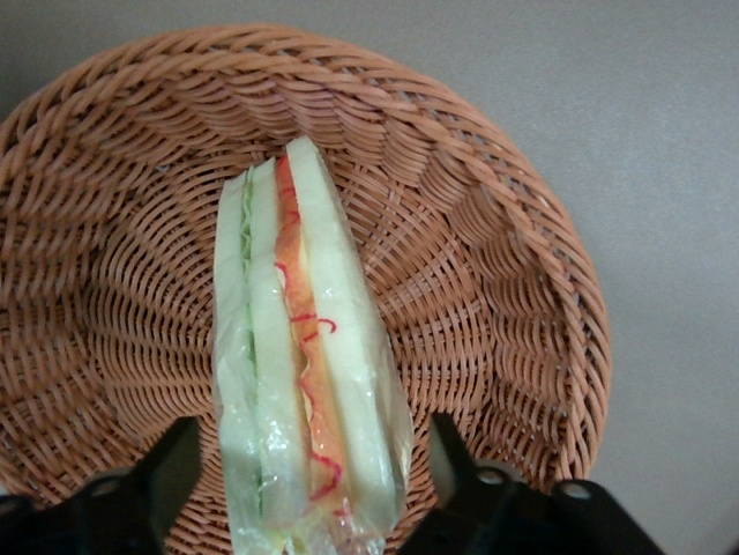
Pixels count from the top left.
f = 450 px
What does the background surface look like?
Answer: It is a plain, smooth grey surface.
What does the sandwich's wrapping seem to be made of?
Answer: It seems to be made of clear plastic.
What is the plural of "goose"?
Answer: The plural of "goose" is "geese".
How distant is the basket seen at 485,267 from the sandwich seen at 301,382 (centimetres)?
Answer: 10.8 cm
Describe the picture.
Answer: A wrapped sandwich with white bread and green and orange-red layers lies in a round brown woven basket, with two dark gripper fingers at the bottom edge.
